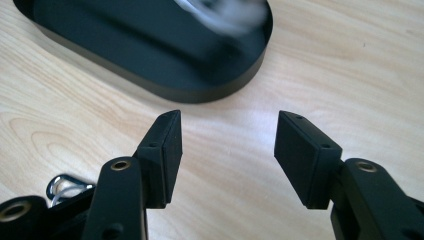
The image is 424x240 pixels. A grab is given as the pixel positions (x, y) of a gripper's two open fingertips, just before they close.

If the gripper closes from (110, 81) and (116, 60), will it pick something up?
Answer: Yes

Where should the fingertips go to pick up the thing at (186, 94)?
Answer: [[125, 93], [135, 66]]

